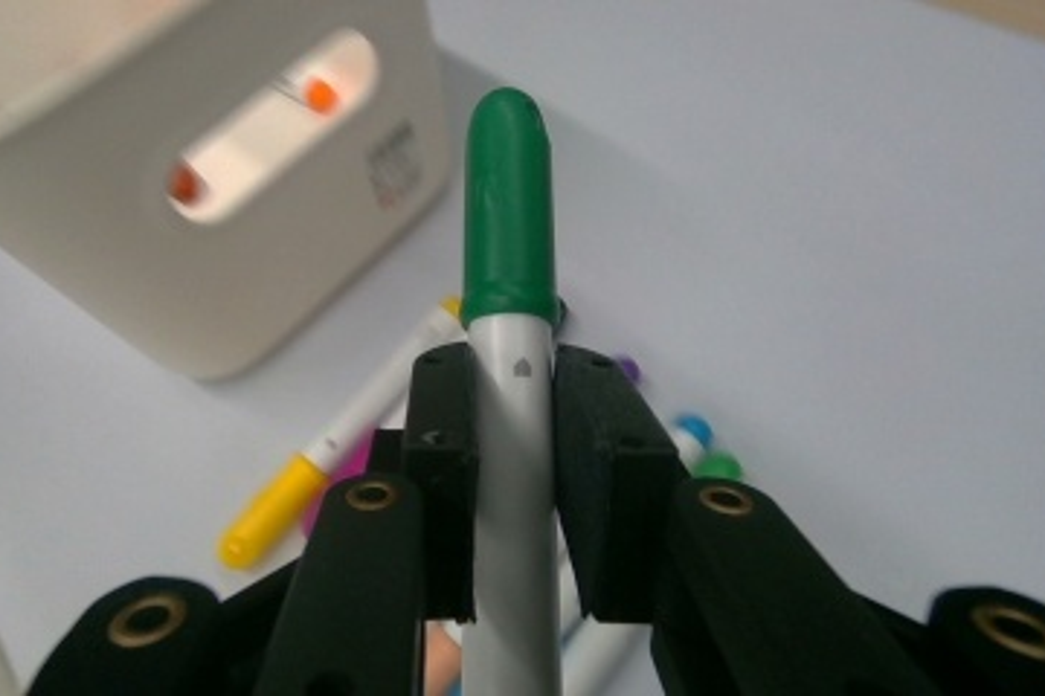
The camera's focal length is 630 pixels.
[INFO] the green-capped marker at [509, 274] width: 1.7 cm
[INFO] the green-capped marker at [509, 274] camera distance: 10.8 cm
